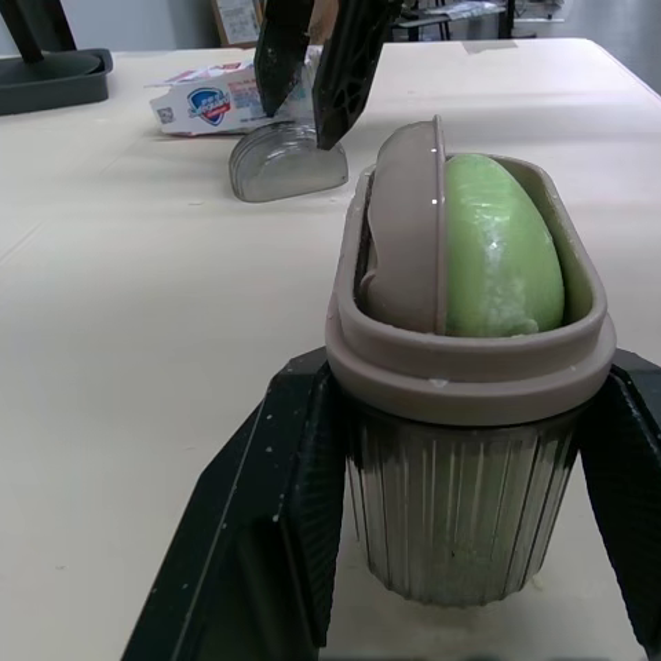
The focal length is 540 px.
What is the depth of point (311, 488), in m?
0.065
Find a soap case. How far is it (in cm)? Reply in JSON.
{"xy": [459, 511], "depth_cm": 8.3}
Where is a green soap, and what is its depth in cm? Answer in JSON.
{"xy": [500, 248], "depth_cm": 7.6}
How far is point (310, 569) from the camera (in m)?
0.064
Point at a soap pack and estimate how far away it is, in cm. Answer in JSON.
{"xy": [205, 101], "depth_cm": 34.9}
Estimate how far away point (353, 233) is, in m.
0.087
